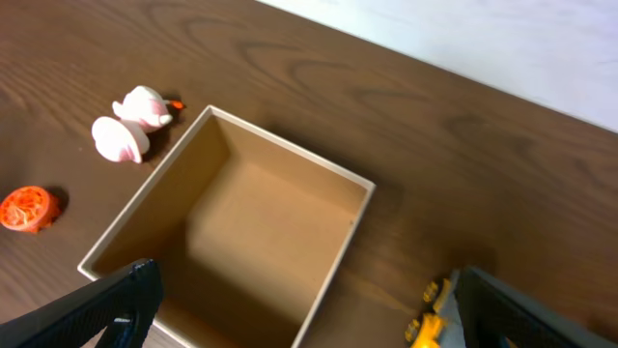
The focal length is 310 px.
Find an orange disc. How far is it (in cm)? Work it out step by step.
Position in the image: (29, 208)
Opposite edges: (29, 186), (29, 231)
Apparent size = 231 − 186 = 45 px
Actual size ≈ 5.4 cm
Distance from the camera = focal length × actual size ÷ apparent size = 310 × 5.4 ÷ 45 = 37.2 cm
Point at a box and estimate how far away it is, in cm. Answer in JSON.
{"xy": [241, 214], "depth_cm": 37.6}
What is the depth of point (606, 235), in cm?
35.9
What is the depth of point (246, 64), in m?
0.473
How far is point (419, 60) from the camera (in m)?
0.471
